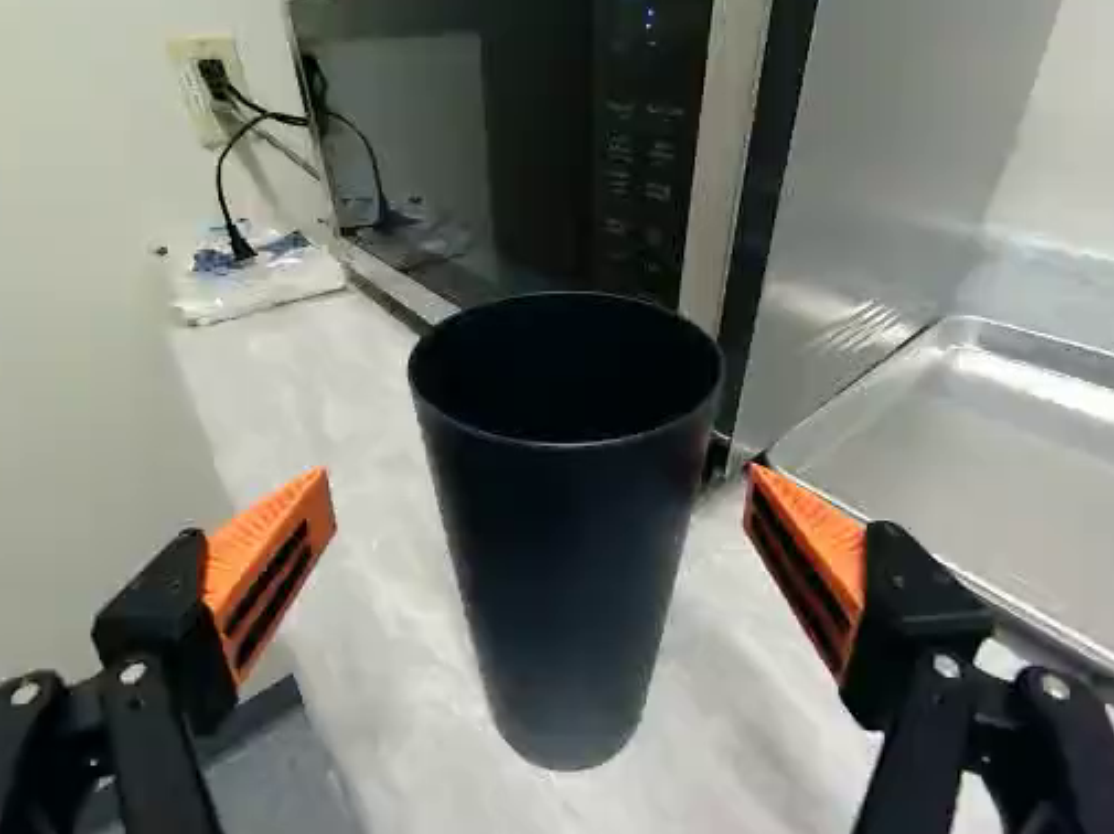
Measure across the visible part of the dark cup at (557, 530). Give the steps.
Physical span ≈ 7.1 cm
Opposite edges: (452, 556), (695, 497)
Apparent span = sqrt((695 - 452)^2 + (556 - 497)^2) = 250 px
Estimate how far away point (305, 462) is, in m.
0.375
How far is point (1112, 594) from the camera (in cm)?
25.1
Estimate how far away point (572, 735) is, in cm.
18.9
